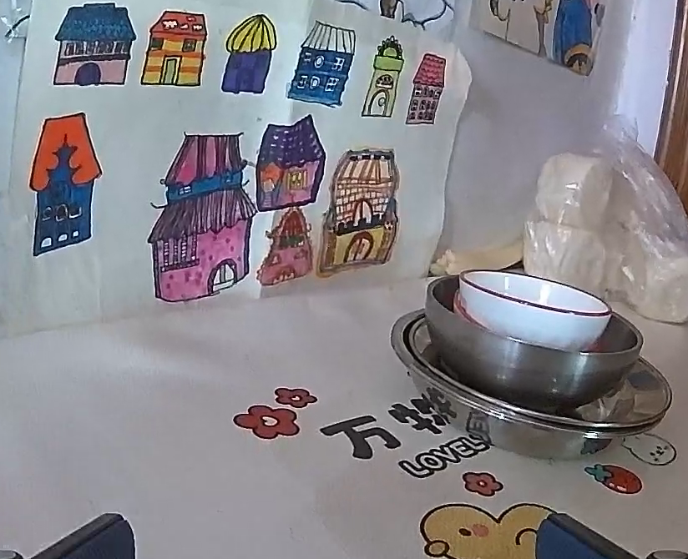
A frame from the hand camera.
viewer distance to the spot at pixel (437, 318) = 31.8 cm
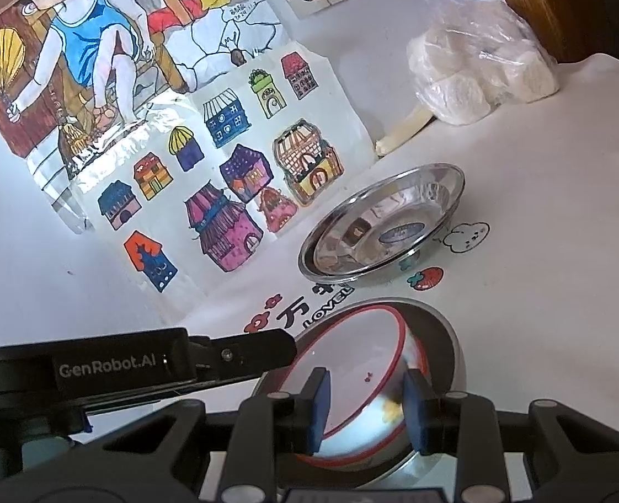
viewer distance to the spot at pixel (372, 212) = 41.5 cm
